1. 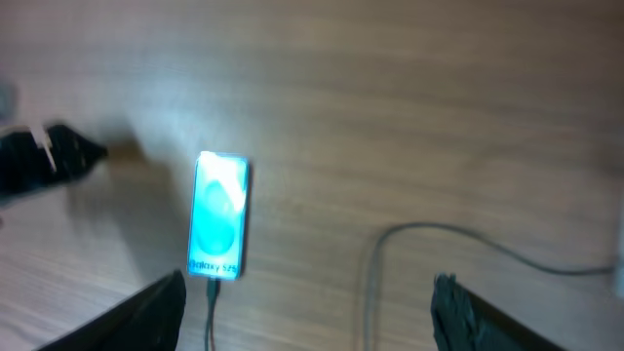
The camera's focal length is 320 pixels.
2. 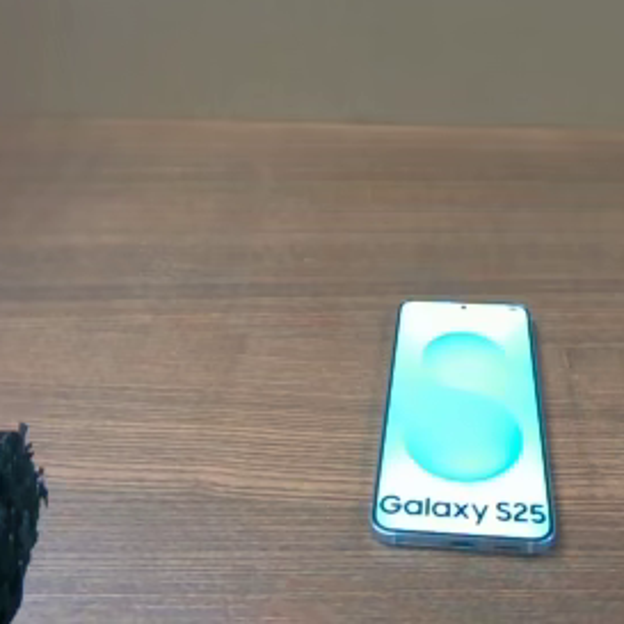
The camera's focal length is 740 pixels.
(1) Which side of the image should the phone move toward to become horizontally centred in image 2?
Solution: left
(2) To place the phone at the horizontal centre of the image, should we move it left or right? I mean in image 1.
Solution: right
